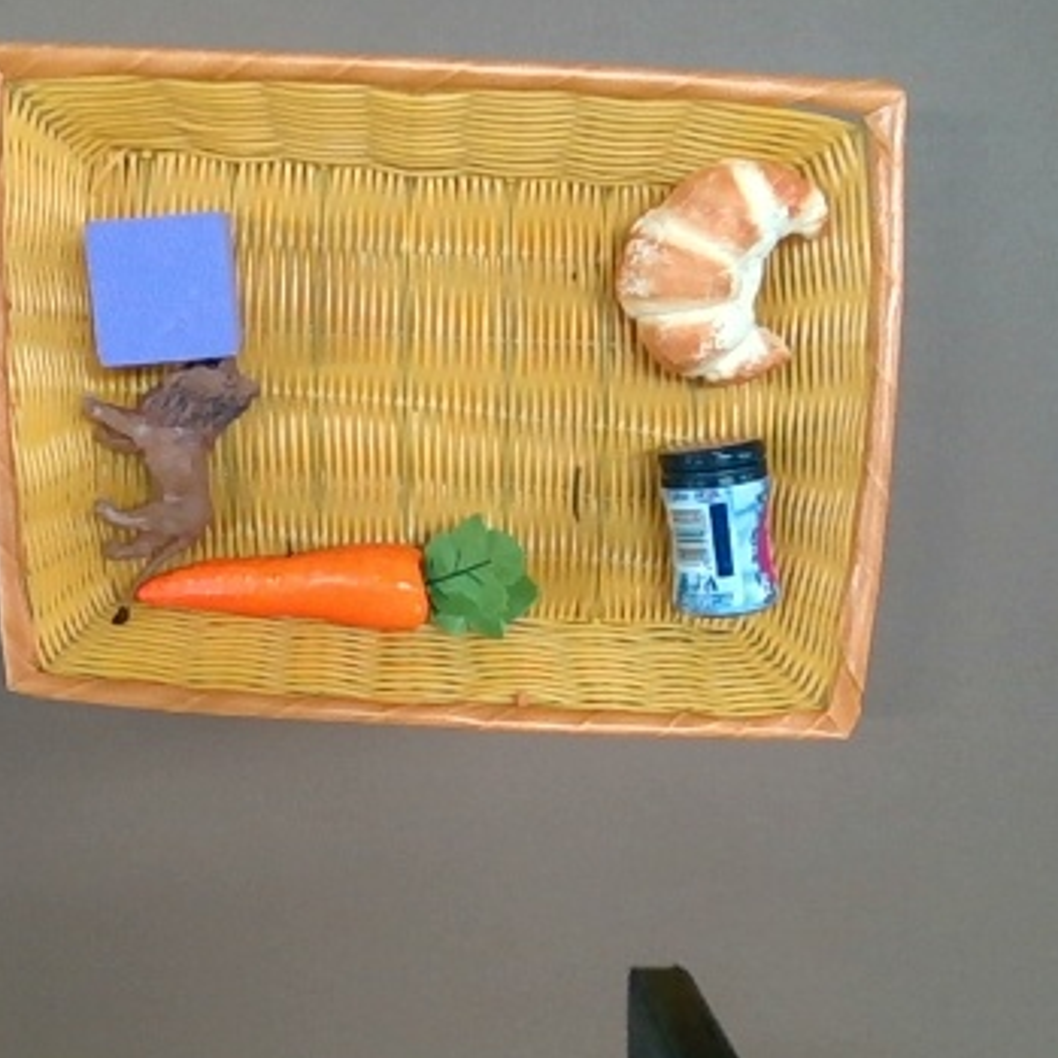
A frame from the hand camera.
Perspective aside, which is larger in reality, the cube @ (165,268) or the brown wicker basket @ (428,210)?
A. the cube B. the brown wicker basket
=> B. the brown wicker basket
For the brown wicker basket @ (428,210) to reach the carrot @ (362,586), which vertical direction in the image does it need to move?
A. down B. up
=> A. down
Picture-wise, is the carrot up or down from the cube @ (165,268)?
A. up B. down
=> B. down
